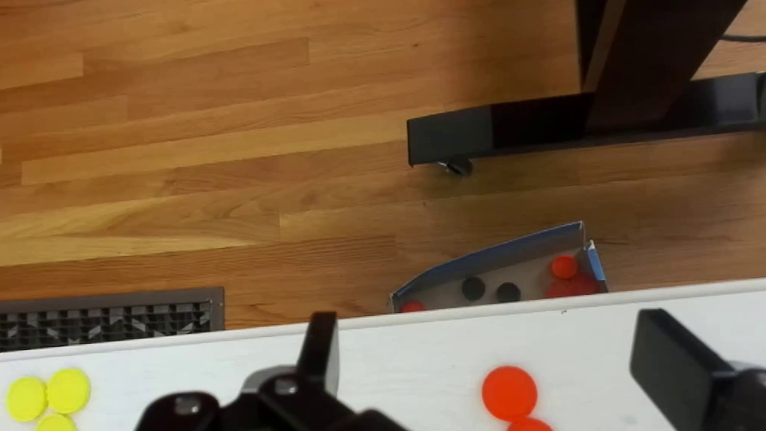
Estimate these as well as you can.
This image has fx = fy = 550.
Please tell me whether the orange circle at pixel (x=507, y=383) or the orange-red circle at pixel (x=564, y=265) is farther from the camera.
the orange-red circle
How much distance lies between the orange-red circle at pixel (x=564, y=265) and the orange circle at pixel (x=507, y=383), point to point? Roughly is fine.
16 inches
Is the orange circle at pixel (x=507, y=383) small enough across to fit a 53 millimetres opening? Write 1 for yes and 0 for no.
1
